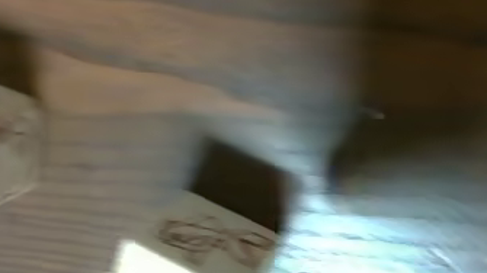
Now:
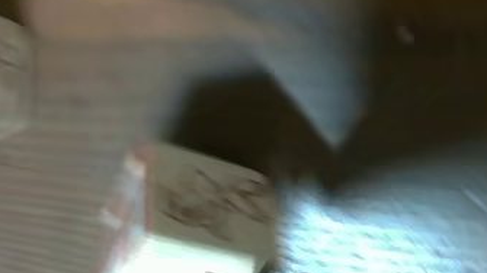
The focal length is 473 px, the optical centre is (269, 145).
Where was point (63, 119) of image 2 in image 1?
[70, 182]
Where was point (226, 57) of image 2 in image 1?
[217, 129]
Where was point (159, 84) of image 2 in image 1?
[158, 152]
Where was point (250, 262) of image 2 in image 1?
out of view
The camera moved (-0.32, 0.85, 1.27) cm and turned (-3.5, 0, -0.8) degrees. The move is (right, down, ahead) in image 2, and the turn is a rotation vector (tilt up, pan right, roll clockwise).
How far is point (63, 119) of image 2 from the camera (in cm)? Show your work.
Match in image 1: (70, 182)
Lens distortion: small
With the camera's turn undone = (70, 182) rotated by (3.5, 0, 0.8) degrees = (70, 150)
Disparity in y = 150 - 119 = 31 px
Pixels from centre = 150 - 145 = 5 px
Depth = (focal length * move down - pixels from centre * move ahead) / disparity = (473 * 0.85 - 5 * 1.27) / 31 = (402.05 - 6.35) / 31 = 395.7 / 31 = 12.8 cm
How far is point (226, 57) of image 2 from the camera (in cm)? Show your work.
Match in image 1: (217, 129)
Lens distortion: small
With the camera's turn undone = (217, 129) rotated by (3.5, 0, 0.8) degrees = (217, 99)
Disparity in y = 99 - 57 = 42 px
Pixels from centre = 99 - 145 = -46 px
Depth = (focal length * move down - pixels from centre * move ahead) / disparity = (473 * 0.85 - (-46) * 1.27) / 42 = (402.05 - (-58.42)) / 42 = 460.47 / 42 = 11.0 cm
